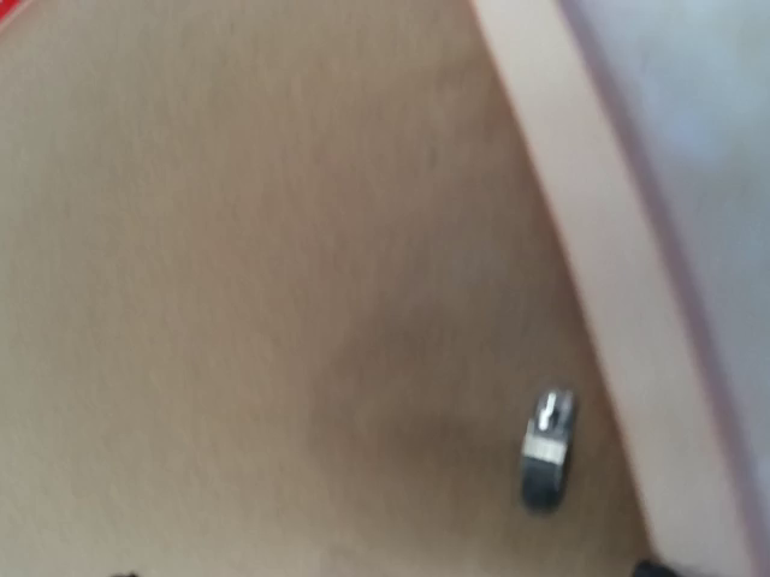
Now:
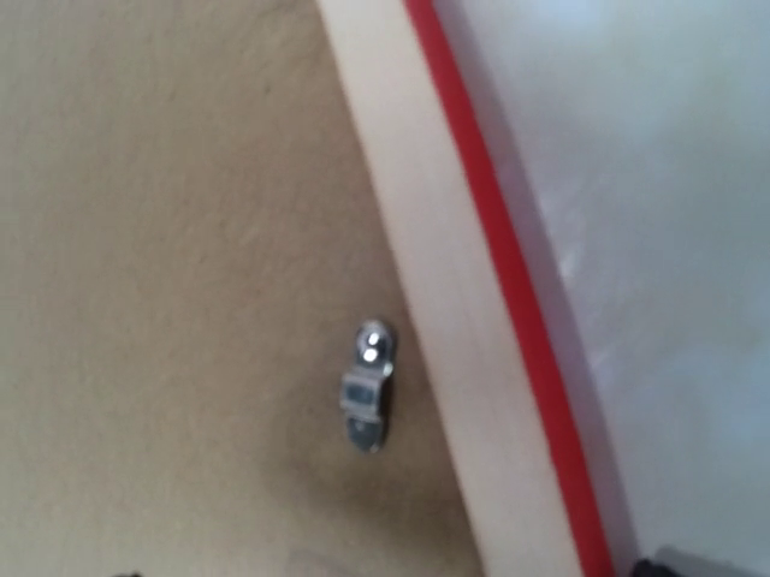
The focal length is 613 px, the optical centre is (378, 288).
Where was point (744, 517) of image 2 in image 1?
out of view
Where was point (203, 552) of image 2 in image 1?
out of view
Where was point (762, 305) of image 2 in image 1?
out of view
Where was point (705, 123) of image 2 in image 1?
out of view
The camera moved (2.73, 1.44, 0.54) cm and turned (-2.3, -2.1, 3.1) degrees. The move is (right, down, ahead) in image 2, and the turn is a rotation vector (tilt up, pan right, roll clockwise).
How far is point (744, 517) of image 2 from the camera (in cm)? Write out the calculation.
Match in image 1: out of view, so can't triangulate
Estimated depth ≈ 8.9 cm
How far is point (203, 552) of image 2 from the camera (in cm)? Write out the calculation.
Match in image 1: out of view, so can't triangulate
Estimated depth ≈ 15.8 cm
